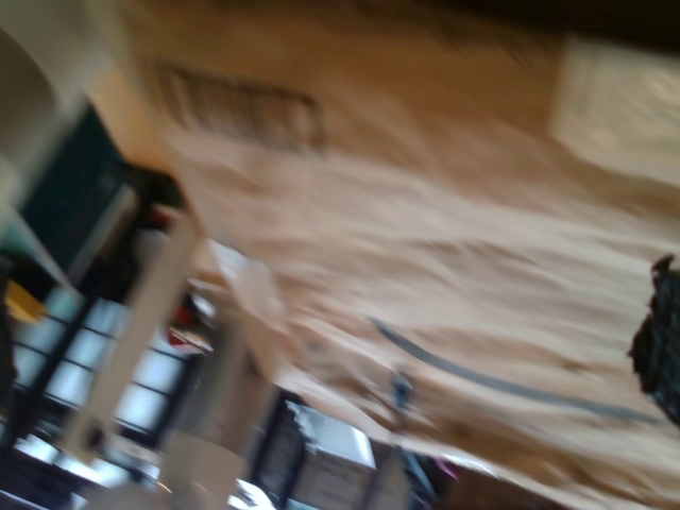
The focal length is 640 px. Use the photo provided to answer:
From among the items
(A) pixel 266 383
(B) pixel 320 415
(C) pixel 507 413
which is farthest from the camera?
(B) pixel 320 415

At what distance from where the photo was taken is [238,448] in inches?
28.64

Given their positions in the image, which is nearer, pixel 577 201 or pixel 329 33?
pixel 329 33

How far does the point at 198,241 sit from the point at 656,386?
1.843 ft

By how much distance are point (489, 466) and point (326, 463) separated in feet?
6.958

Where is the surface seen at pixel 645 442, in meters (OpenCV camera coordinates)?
(0.254, 0.151, 0.538)

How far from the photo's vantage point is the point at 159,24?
11.01 inches

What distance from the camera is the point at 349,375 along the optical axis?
25.37 inches

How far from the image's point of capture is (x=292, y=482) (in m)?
2.438

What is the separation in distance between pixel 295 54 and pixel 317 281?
24.9 centimetres

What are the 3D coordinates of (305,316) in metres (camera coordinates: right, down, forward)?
(-0.028, 0.049, 0.563)

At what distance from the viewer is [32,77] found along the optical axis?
289 mm

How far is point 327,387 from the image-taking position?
26.68 inches

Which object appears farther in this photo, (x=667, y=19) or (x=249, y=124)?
(x=249, y=124)

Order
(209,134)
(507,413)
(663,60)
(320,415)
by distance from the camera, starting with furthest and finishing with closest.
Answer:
(320,415) → (507,413) → (209,134) → (663,60)

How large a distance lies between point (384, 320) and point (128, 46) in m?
0.292

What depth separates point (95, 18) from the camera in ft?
1.039

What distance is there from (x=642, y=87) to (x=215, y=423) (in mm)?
592

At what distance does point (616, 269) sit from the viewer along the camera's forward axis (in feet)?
1.144

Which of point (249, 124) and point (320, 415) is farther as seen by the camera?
point (320, 415)

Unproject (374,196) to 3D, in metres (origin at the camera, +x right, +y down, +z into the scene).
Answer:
(0.019, -0.033, 0.332)

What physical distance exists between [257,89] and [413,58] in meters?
0.072

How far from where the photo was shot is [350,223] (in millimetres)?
387
